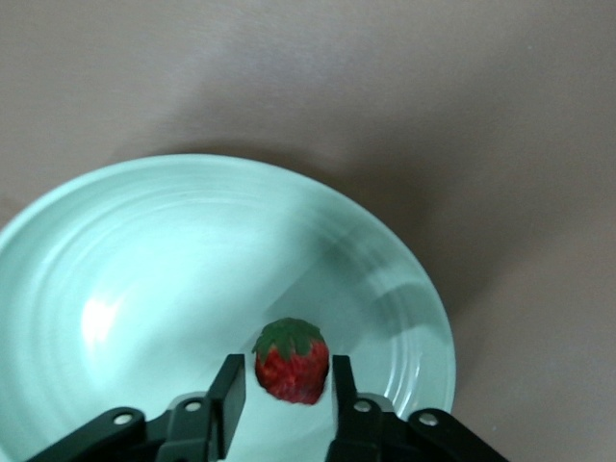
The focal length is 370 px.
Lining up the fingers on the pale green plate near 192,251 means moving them 40 millimetres to the left and 56 millimetres up.
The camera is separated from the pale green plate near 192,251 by 157 millimetres.
